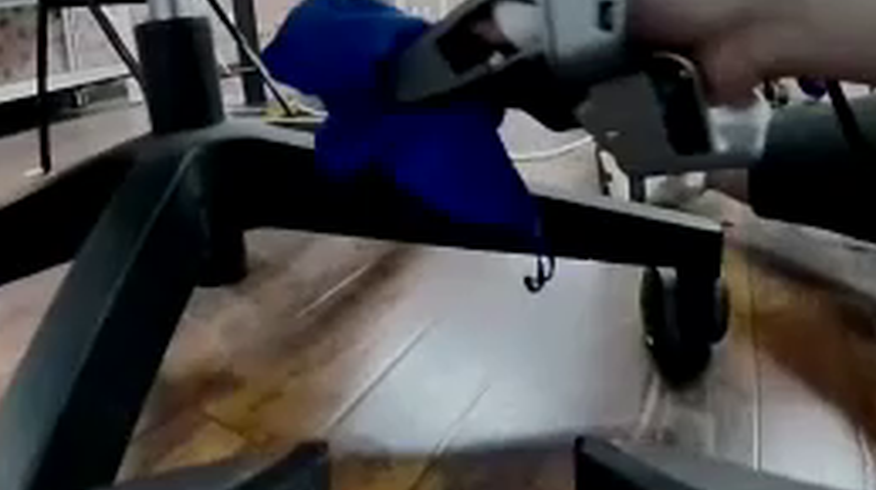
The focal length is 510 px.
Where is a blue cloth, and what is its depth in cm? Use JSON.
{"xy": [333, 49], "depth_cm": 23.5}
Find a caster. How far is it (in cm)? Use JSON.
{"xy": [688, 312], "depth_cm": 30.3}
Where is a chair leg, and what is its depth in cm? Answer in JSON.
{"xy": [55, 441], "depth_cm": 12.2}
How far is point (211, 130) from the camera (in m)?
0.301
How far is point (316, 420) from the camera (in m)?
0.291
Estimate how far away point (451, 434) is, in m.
0.278
